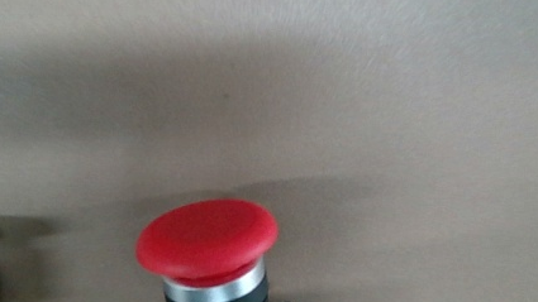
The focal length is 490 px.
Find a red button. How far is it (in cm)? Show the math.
Pixel: (205, 243)
Opposite edges: (137, 257), (276, 230)
Span in pixels = √((276 - 137)² + (257 - 230)²) = 142 px
True span ≈ 3.9 cm
Distance from the camera = focal length · true span / span in pixels = 490 · 3.9 / 142 = 13.5 cm
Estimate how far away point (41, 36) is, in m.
0.155
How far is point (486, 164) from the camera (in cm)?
17.2
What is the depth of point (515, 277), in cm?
18.4
